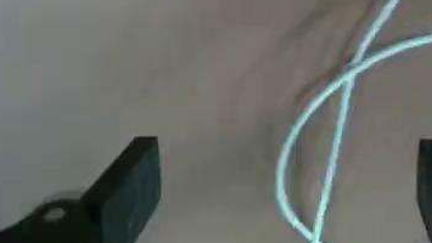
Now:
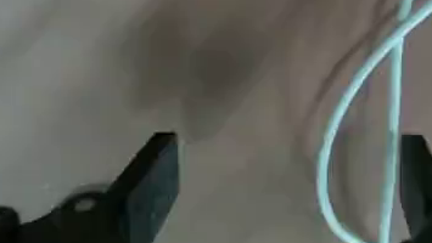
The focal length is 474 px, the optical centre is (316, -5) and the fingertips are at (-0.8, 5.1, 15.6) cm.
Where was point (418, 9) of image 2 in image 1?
[369, 56]
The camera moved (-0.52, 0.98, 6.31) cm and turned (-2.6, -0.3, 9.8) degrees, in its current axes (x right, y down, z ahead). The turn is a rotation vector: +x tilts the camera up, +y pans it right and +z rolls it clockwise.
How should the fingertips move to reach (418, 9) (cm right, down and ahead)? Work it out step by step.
In image 1: (369, 56)
Lens distortion: small
Without the rotation = (369, 56) rotated by (2.6, 0.3, -9.8) degrees = (379, 24)
Shift in x = 379 - 418 = -39 px
Pixels from centre = 379 - 316 = 63 px
Depth = (focal length * move right - pixels from centre * move ahead) / shift = (474 * (-0.52) - 63 * 6.31) / (-39) = (-246.48 - 397.53) / (-39) = -644.01 / (-39) = 16.5 cm
Right of the camera = (x - centre x) * depth / focal length = (418 - 316) * 16.5 / 474 = 3.6 cm
Down from the camera = (y - centre y) * depth / focal length = (9 - (-5)) * 16.5 / 474 = 0.5 cm
Offset = (right, down, depth) - fingertips = (3.6, 0.5, 16.5) - (-0.8, 5.1, 15.6) = (4.4, -4.6, 0.9) cm
Between the fingers? no
